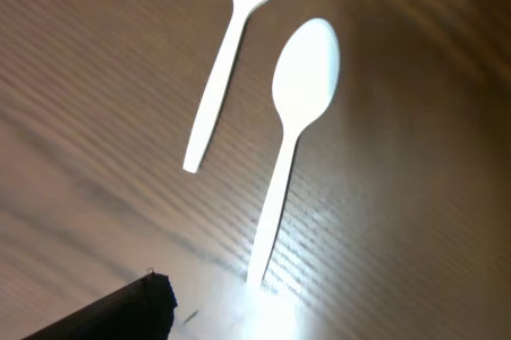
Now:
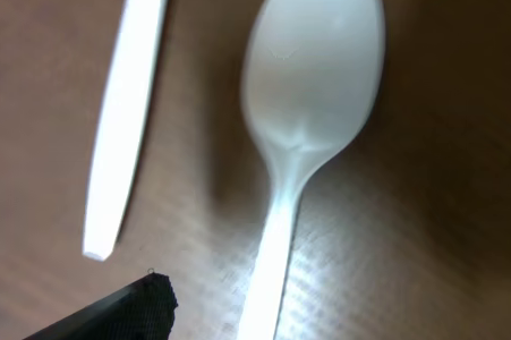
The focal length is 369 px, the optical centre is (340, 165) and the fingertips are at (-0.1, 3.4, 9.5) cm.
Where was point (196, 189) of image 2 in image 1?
[243, 138]
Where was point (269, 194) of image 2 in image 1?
[281, 140]
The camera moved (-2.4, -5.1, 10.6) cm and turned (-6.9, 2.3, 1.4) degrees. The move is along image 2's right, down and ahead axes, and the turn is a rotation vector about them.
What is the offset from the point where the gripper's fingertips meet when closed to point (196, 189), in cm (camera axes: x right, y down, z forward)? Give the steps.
In image 1: (243, 138)
Lens distortion: small
Corrected for the turn = (243, 138) rotated by (6.9, -2.3, -1.4) degrees = (224, 95)
Shift in y = 95 - 189 = -94 px
Pixels from centre = 95 - 165 = -70 px
Depth = (focal length * move down - pixels from centre * move ahead) / shift = (369 * (-5.1) - (-70) * 10.6) / (-94) = (-1881.9 - (-742)) / (-94) = -1139.9 / (-94) = 12.1 cm
Right of the camera = (x - centre x) * depth / focal length = (196 - 340) * 12.1 / 369 = -4.7 cm
Down from the camera = (y - centre y) * depth / focal length = (189 - 165) * 12.1 / 369 = 0.8 cm
From the fingertips = (right, down, depth) - fingertips = (-4.7, 0.8, 12.1) - (-0.1, 3.4, 9.5) = (-4.6, -2.6, 2.6) cm
Between the fingers? no
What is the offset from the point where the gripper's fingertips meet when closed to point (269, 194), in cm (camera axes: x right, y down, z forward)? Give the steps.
In image 1: (281, 140)
Lens distortion: small
Corrected for the turn = (281, 140) rotated by (6.9, -2.3, -1.4) degrees = (263, 96)
Shift in y = 96 - 194 = -98 px
Pixels from centre = 96 - 165 = -69 px
Depth = (focal length * move down - pixels from centre * move ahead) / shift = (369 * (-5.1) - (-69) * 10.6) / (-98) = (-1881.9 - (-731.4)) / (-98) = -1150.5 / (-98) = 11.7 cm
Right of the camera = (x - centre x) * depth / focal length = (269 - 340) * 11.7 / 369 = -2.3 cm
Down from the camera = (y - centre y) * depth / focal length = (194 - 165) * 11.7 / 369 = 0.9 cm
From the fingertips = (right, down, depth) - fingertips = (-2.3, 0.9, 11.7) - (-0.1, 3.4, 9.5) = (-2.2, -2.5, 2.2) cm
Between the fingers? no
